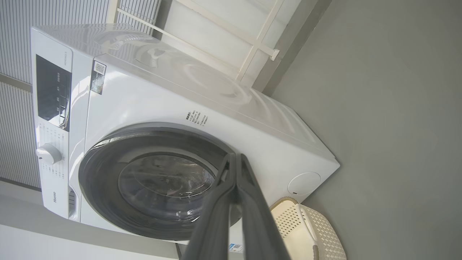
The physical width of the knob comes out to 5.3 cm.
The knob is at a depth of 42.8 cm.
